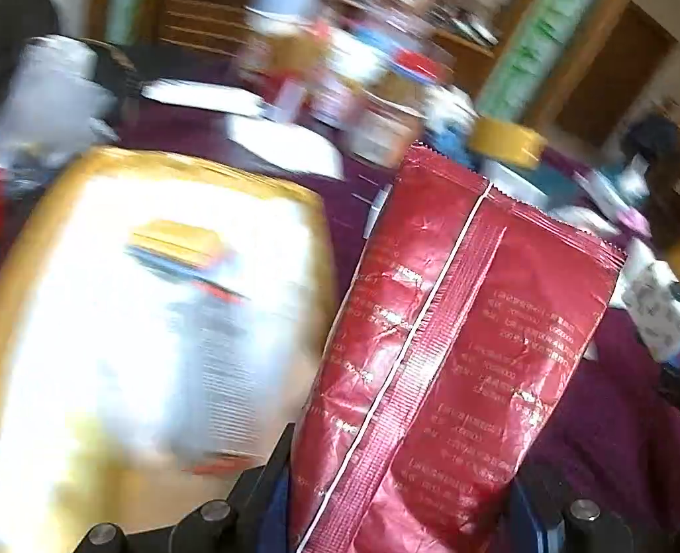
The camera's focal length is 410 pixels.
hey which is further back, the surface at <312, 216> or the surface at <631, 26>
=> My answer is the surface at <631, 26>.
Locate a red foil pouch and estimate the distance from the camera (cm).
=> <443, 407>, 9.0cm
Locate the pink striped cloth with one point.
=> I can't answer that: there isn't a pink striped cloth in the photo.
